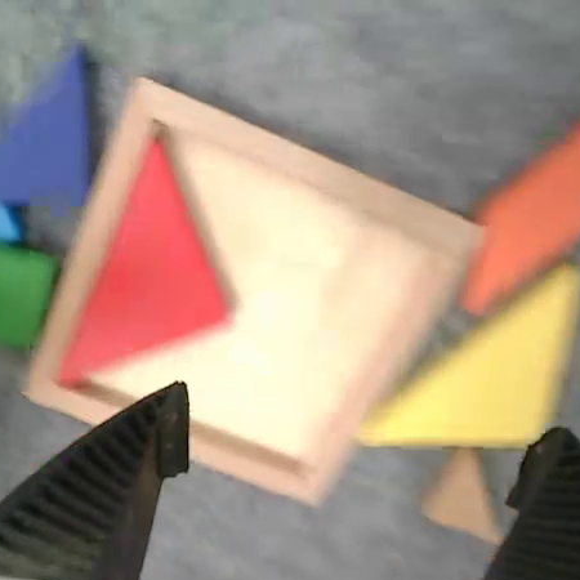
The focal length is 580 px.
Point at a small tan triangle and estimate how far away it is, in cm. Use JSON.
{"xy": [460, 496], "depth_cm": 22.9}
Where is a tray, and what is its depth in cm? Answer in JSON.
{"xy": [312, 165], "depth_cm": 18.8}
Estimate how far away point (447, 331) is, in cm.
21.3
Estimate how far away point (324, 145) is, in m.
0.19
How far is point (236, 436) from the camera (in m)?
0.23
